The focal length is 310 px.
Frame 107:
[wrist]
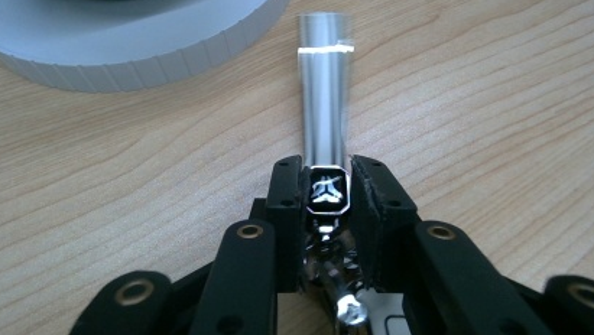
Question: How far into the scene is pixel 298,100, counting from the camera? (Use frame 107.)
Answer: 13.5 cm

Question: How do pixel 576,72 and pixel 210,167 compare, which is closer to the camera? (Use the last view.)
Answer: pixel 210,167

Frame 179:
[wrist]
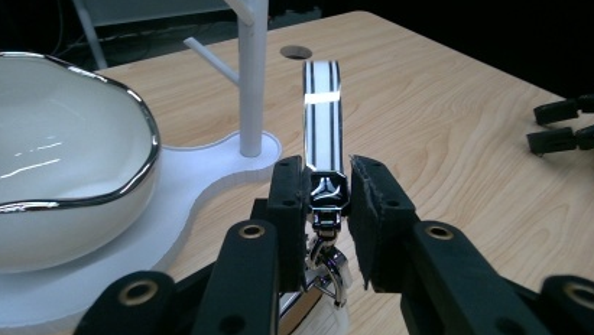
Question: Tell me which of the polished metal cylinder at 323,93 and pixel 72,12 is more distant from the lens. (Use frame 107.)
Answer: pixel 72,12

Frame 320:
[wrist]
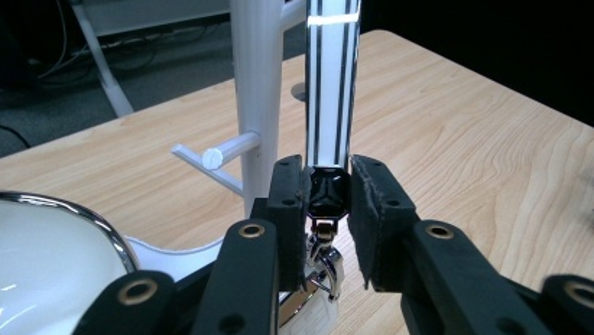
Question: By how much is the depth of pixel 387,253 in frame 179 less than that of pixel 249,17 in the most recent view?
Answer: 3.1 cm

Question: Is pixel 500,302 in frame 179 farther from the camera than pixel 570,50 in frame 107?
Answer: no

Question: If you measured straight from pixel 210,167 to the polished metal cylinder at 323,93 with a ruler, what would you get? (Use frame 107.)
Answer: 5.1 cm

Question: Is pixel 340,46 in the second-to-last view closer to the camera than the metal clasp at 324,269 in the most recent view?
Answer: no

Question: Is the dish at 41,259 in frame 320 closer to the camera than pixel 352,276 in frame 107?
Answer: no

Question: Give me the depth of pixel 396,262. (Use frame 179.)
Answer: 7.9 cm

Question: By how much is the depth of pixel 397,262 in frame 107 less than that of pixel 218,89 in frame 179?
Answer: 30.8 cm

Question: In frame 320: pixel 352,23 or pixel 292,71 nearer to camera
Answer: pixel 352,23

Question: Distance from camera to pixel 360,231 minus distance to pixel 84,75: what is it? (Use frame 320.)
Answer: -143.7 cm

